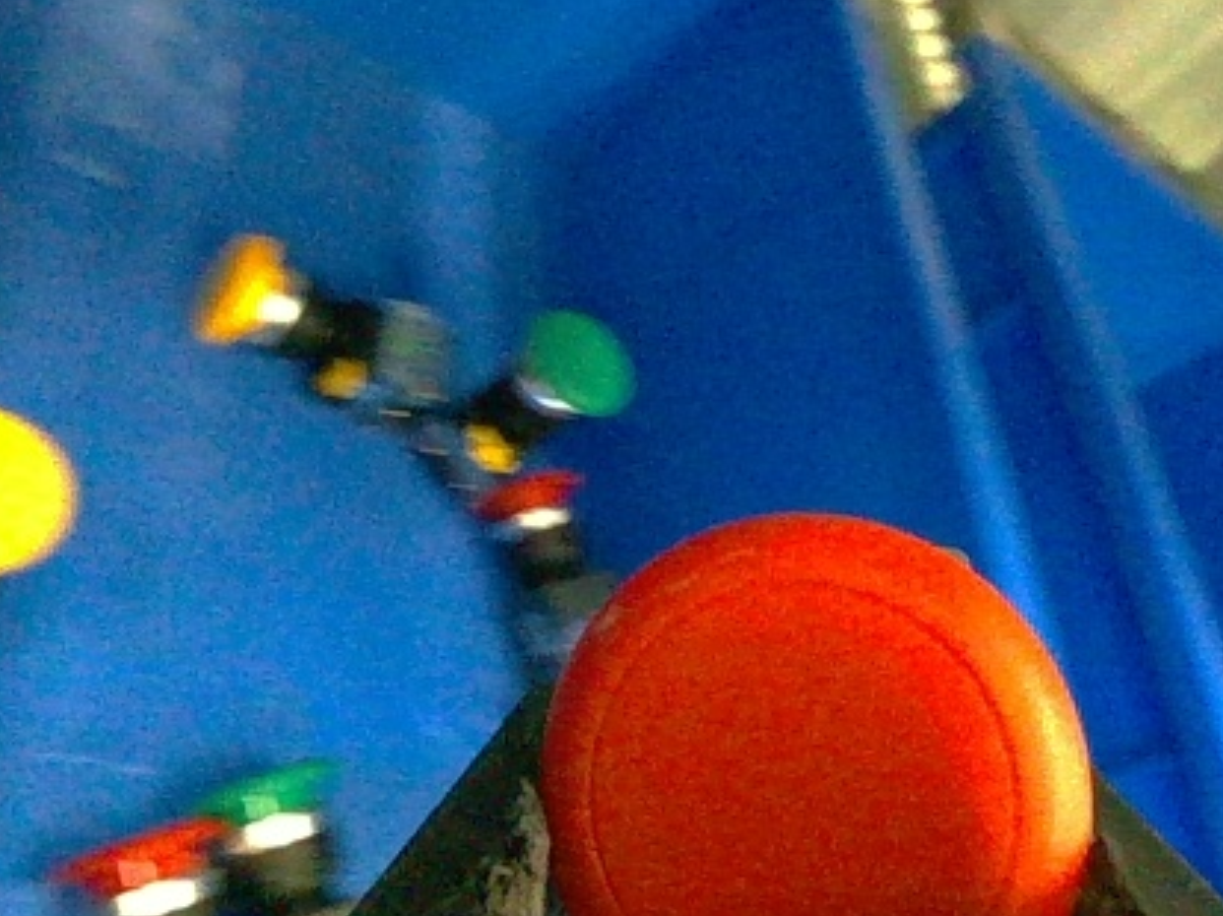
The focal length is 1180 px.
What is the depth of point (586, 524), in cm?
41.0
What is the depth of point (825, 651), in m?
0.075
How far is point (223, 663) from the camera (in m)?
0.313
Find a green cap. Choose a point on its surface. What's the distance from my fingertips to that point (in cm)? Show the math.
Where the fingertips would meet: at (767, 726), depth ~ 10.2 cm
Green cap: at (293, 787), depth ~ 29.0 cm
Forward = object depth - fingertip depth = 29.0 - 10.2 = 18.8 cm
Right of the fingertips ~ -10.0 cm
Down from the fingertips ~ 5.5 cm
Distance = sqrt(forward**2 + right**2 + down**2) = sqrt(18.8**2 + (-10.0)**2 + 5.5**2) = 22.0 cm
